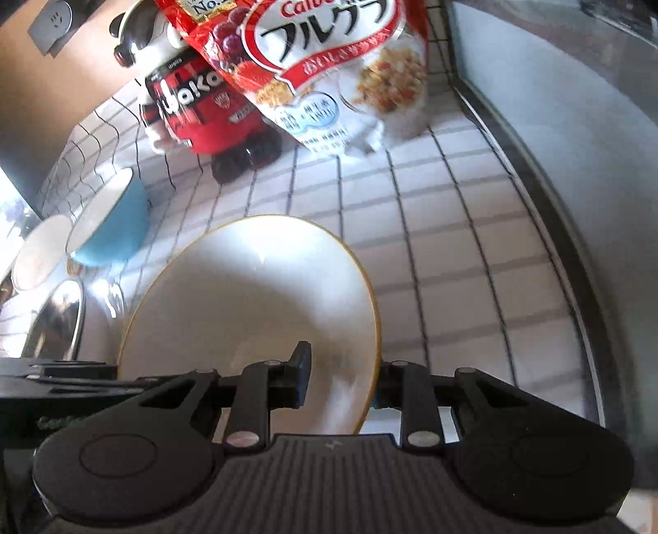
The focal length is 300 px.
### Taking depth into account, what's the distance between the spot at pixel (501, 153) and the spot at pixel (557, 169)? [inches] Just the number.
3.3

### Which is nearer to the camera, would you say: the blue bowl or the spot at pixel (529, 291)? If it isn't there, say unknown.
spot at pixel (529, 291)

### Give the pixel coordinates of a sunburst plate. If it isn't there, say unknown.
unknown

### How far is the cereal bag seen at (329, 62) from where the picture was taken? [inches] Just the number. If it isn't there, say unknown.
7.9

